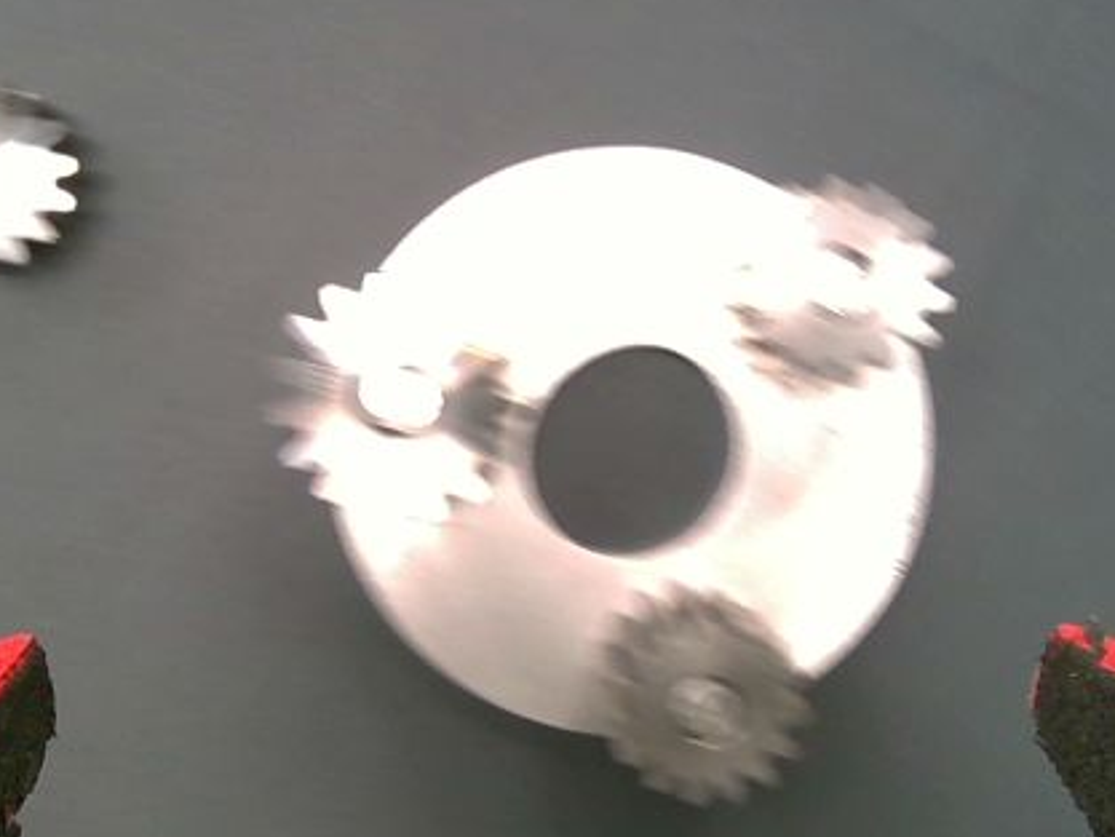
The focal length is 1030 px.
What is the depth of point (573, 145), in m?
0.245
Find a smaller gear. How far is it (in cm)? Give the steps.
Pixel: (704, 696)
Edge pixels: (708, 597), (708, 800)
Size in the image = 800 - 597 = 203 px
Real size ≈ 4.5 cm
Distance from the camera = focal length * real size / size in the image = 1030 * 4.5 / 203 = 22.8 cm
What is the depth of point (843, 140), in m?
0.246
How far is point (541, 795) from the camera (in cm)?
26.4
